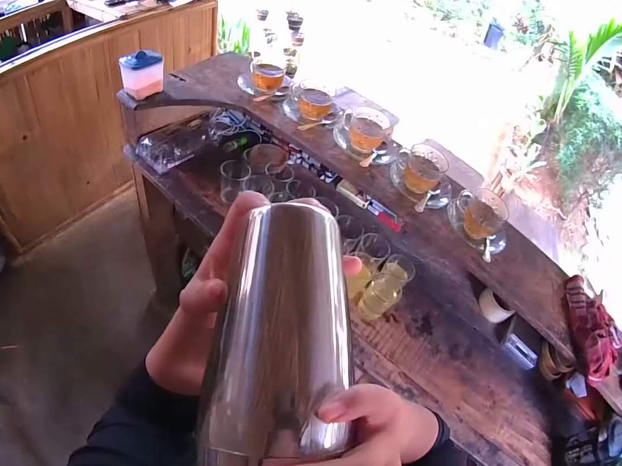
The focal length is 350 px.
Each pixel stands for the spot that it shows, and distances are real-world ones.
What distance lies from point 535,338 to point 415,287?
343 millimetres

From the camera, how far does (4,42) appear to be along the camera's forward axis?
133.3 cm

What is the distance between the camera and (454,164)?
1.232m

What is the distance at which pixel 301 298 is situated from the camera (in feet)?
0.575

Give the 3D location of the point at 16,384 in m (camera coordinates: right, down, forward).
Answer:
(-1.169, 0.677, 0.949)

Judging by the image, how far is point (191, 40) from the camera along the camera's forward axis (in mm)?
1416

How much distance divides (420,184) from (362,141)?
14.0 centimetres

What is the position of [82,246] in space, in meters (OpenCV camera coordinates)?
(-1.030, 0.075, 1.334)

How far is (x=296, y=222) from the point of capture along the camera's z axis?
0.629 ft

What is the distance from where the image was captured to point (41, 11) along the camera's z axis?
1.333 m

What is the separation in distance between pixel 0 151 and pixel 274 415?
1.382 meters

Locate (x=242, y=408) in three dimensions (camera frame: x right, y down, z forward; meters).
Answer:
(-0.029, 0.082, 0.145)

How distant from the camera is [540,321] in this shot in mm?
552

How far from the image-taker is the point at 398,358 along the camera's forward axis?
0.596 m

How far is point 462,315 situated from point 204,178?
25.20 inches

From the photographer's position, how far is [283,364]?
15.8 centimetres
